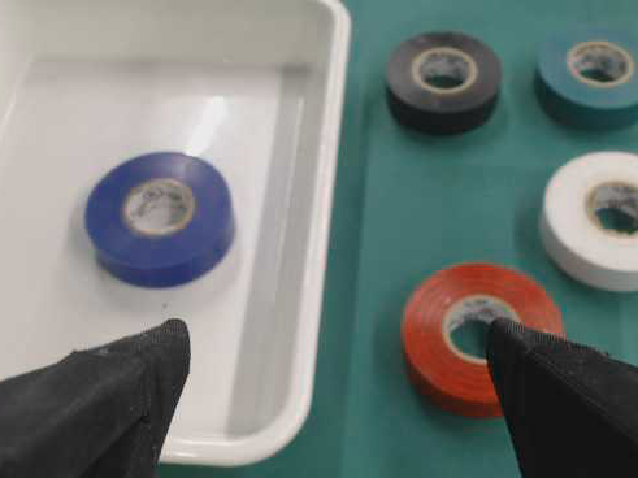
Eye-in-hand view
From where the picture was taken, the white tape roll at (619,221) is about 43.3cm away.
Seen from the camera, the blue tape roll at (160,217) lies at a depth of 43.2cm.
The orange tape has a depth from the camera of 39.2cm.
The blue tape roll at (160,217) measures 7.2cm across.
